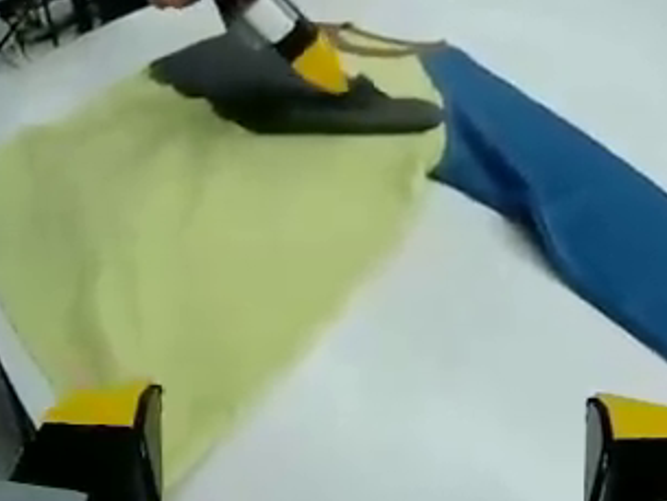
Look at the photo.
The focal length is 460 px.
Which is more close to camera, the blue sleeve at column 624, row 250 or the dark sleeve at column 274, row 101? Format: JSON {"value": "blue sleeve"}
The spot at pixel column 71, row 180: less than 430 mm from camera? Format: JSON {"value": true}
Depth of the spot at pixel column 541, row 488 from the viewer (mm)? Format: JSON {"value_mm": 142}
Check whether the distance from the camera to the spot at pixel column 186, row 79 exceeds 200 mm. Format: JSON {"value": true}
